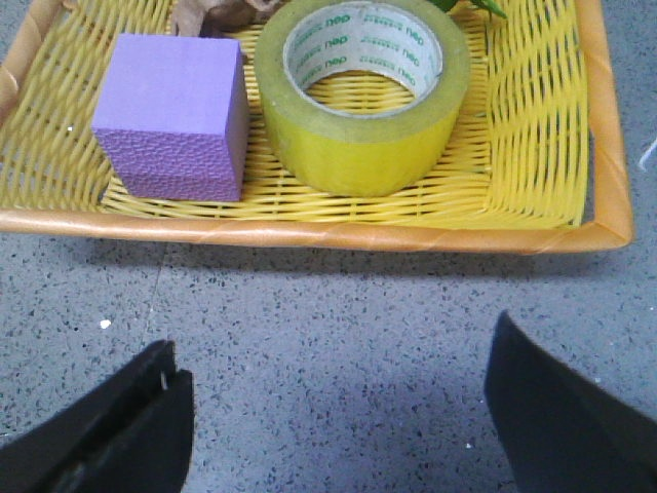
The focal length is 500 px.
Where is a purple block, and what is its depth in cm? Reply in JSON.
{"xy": [169, 123], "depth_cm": 22.7}
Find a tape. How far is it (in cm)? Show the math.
Pixel: (341, 153)
Edge pixels: (261, 98), (462, 98)
Span in pixels = 462 − 261 = 201 px
Real span ≈ 9.9 cm
Depth = focal length × real span / span in pixels = 500 × 9.9 / 201 = 24.6 cm
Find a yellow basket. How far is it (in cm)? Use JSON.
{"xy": [505, 190], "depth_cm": 26.7}
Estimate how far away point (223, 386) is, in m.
0.242
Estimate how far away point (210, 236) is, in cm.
20.7
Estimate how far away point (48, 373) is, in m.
0.247
